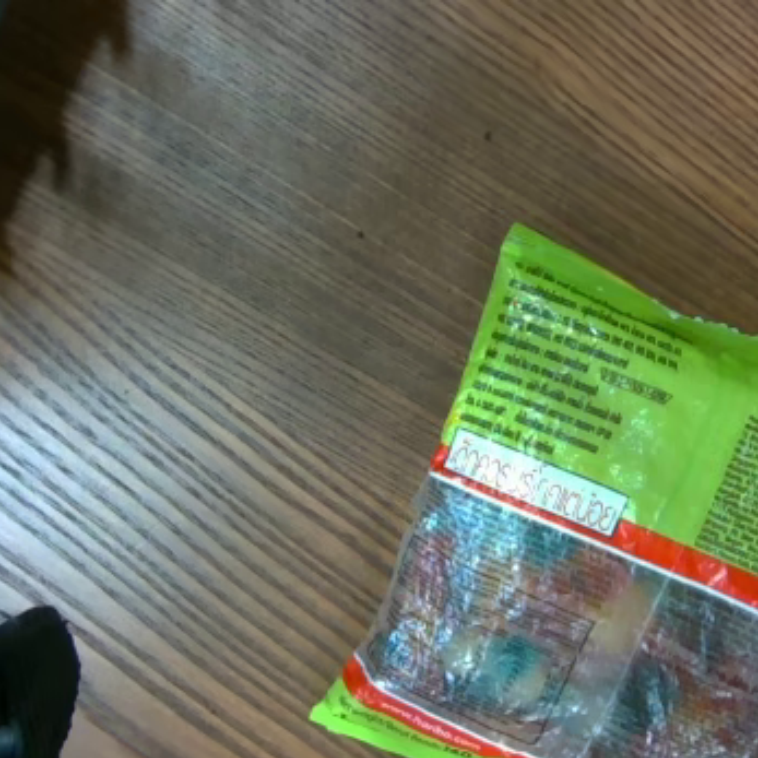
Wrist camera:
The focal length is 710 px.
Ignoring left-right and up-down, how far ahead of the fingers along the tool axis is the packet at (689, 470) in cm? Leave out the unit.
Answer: 9
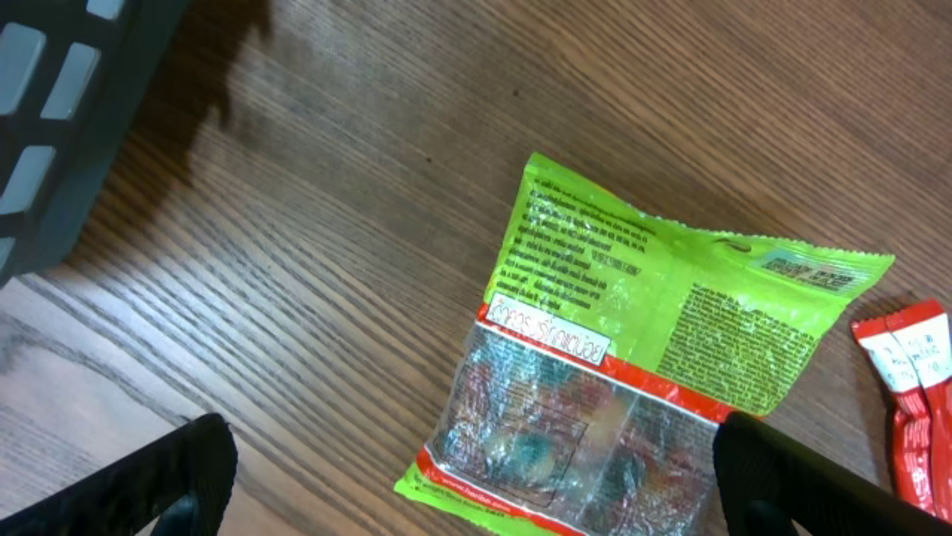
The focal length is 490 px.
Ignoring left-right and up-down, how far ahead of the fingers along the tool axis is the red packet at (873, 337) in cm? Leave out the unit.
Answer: 10
